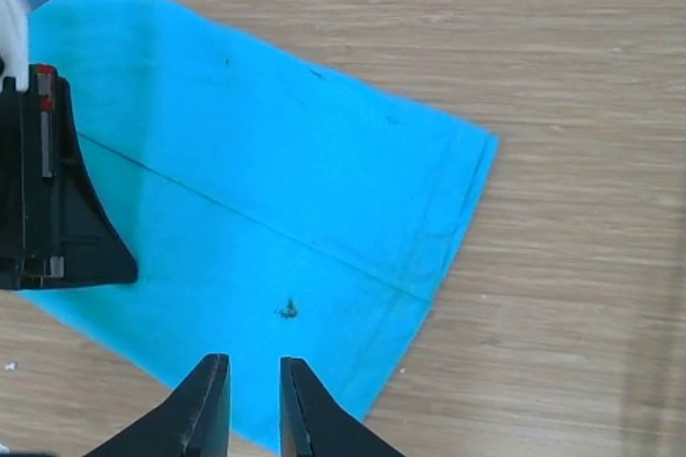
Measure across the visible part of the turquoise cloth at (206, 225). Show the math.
Physical size ≈ 21.0 cm
Edges: (147, 371), (278, 51)
Size in the image = sqrt((278 - 147)^2 + (371 - 51)^2) = 346 px
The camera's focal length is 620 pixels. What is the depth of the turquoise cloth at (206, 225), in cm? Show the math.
Depth = focal length * physical size / size in the image = 620 * 21.0 / 346 = 37.6 cm
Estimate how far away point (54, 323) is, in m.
0.37
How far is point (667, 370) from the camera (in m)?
0.31
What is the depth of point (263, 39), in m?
0.38
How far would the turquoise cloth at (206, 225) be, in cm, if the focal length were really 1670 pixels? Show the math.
Depth = focal length * physical size / size in the image = 1670 * 21.0 / 346 = 101.4 cm
